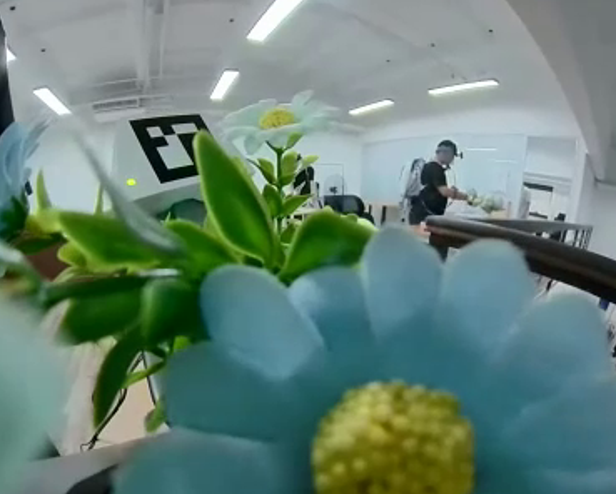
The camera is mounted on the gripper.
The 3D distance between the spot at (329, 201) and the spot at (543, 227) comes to 4.8 feet.
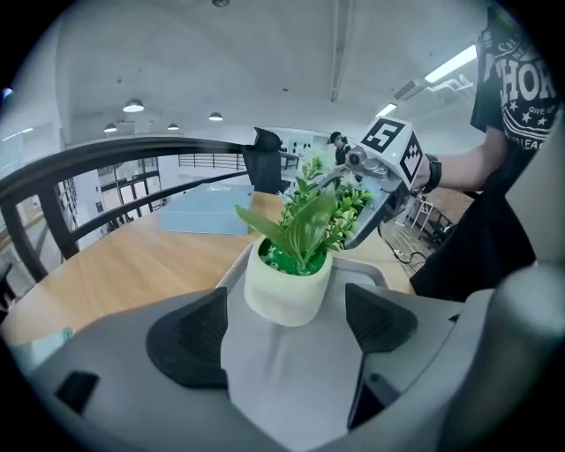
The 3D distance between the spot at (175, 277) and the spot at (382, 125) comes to 1.3 feet.
